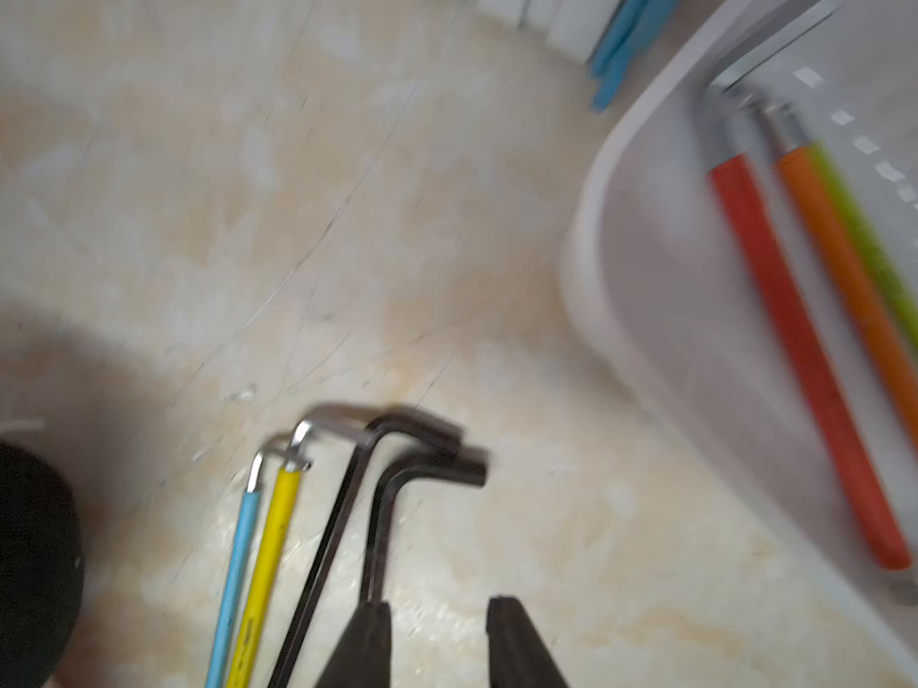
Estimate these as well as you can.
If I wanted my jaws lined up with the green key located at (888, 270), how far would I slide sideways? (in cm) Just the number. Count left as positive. -19.7
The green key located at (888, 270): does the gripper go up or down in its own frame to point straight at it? up
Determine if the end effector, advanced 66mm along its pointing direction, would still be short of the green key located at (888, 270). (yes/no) yes
